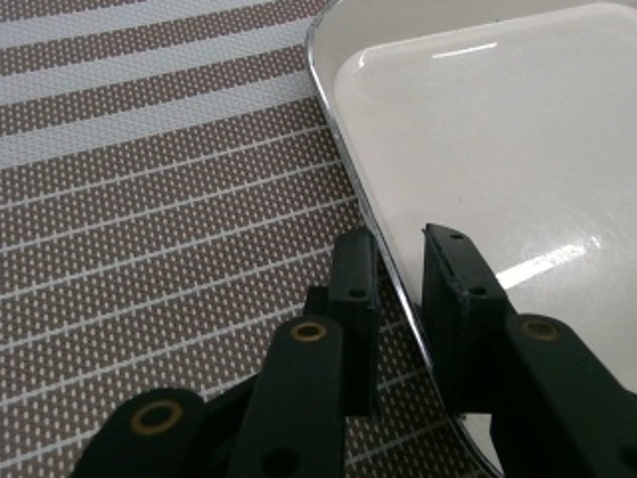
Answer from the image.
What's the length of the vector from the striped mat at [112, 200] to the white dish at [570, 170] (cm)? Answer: about 13.3 cm
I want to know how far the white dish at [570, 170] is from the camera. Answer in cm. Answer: about 12.6 cm
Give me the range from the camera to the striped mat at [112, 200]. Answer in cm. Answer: about 12.1 cm
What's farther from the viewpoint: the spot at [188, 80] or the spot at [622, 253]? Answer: the spot at [188, 80]
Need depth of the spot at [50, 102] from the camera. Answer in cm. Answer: about 13.4 cm
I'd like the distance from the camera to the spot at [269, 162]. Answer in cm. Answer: about 12.6 cm
